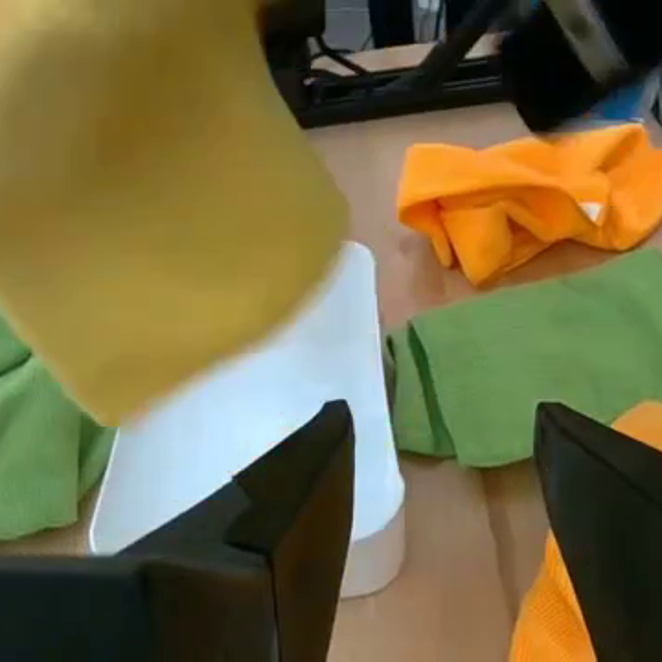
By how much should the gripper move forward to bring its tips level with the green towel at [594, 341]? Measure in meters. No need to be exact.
0.27 meters
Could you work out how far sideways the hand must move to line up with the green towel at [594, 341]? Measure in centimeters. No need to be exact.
12 centimeters right
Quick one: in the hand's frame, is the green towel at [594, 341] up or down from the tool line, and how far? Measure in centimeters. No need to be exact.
8 centimeters down
